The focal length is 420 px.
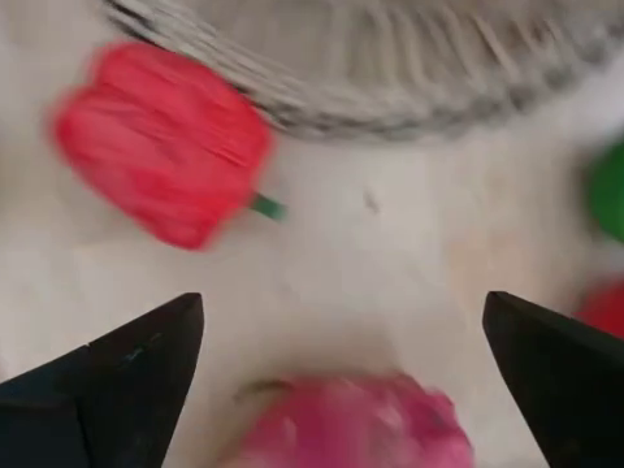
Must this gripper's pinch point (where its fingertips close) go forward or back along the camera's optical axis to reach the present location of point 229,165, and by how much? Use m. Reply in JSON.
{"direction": "forward", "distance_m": 0.042}

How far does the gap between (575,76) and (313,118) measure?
0.487 feet

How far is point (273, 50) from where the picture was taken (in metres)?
0.204

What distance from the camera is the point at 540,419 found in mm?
87

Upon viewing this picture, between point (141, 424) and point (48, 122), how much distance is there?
17.5 centimetres

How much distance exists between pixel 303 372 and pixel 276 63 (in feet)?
0.519

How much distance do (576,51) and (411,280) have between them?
15.1cm

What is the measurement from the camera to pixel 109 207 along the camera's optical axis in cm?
20.2

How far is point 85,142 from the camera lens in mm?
144

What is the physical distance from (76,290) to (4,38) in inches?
4.77

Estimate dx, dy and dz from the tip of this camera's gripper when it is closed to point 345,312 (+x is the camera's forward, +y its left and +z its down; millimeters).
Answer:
(115, -10, 23)

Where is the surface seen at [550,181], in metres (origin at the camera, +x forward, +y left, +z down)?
(0.238, -0.133, -0.029)

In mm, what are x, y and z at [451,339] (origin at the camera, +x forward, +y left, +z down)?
(236, -78, 59)

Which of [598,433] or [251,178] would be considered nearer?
[598,433]

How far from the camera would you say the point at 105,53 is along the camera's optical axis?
0.495ft

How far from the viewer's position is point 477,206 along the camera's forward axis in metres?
0.233

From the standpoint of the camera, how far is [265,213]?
21.3 centimetres

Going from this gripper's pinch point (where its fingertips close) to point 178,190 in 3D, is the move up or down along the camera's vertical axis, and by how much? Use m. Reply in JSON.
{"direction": "up", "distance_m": 0.034}

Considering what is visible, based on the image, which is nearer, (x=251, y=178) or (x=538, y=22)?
(x=251, y=178)

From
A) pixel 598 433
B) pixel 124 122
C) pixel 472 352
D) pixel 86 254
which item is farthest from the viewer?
pixel 472 352

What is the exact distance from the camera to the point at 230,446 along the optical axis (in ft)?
0.719

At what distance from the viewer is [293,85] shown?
20.7 centimetres

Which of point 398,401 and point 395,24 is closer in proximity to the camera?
point 398,401

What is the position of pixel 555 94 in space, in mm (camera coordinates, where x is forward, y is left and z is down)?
(234, -134, -77)

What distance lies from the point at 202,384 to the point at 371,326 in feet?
0.307

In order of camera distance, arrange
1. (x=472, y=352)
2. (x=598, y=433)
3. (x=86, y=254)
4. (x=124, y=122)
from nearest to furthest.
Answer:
(x=598, y=433) < (x=124, y=122) < (x=86, y=254) < (x=472, y=352)

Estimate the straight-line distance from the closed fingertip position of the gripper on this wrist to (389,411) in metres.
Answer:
0.071
